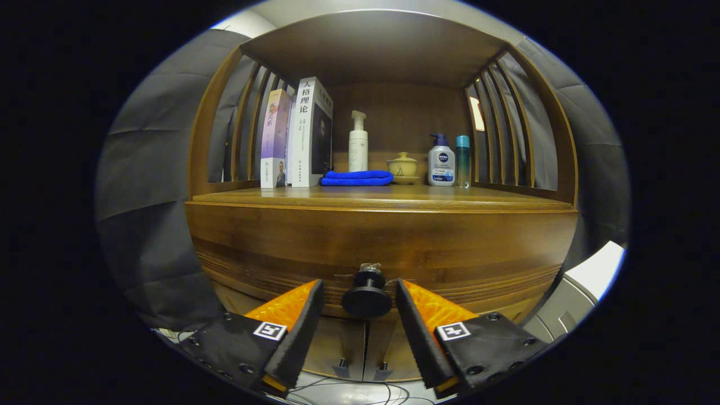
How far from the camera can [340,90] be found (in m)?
0.455

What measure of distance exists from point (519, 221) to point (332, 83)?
0.616m

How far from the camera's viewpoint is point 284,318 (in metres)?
0.079

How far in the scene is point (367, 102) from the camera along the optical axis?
457mm

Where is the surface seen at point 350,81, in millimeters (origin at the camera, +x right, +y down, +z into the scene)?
(-44, -454, 432)

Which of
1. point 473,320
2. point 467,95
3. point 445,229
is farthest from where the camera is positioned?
point 467,95

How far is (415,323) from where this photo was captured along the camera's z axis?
7.9 centimetres

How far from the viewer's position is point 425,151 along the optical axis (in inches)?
18.44

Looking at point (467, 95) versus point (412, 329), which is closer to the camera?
point (412, 329)

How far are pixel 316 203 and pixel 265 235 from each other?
0.067 metres

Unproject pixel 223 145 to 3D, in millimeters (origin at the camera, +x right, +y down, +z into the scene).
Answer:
(-664, -347, 622)

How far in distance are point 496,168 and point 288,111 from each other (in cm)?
48.0

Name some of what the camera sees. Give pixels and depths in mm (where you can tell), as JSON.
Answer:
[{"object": "small ceramic lidded cup", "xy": [403, 168], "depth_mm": 394}, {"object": "countertop", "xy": [394, 197]}, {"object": "white-and-blue pump bottle", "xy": [441, 161], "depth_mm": 378}, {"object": "brown wooden cabinet", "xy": [382, 236], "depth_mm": 152}, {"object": "white pump bottle", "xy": [358, 143], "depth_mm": 383}, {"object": "folded blue cloth", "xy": [357, 178], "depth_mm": 346}]

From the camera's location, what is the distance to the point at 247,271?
0.177 m

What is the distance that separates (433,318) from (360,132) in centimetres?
40.5

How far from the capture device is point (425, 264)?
0.151 m

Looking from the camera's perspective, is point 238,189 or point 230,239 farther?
point 238,189

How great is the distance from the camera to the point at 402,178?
1.298 feet
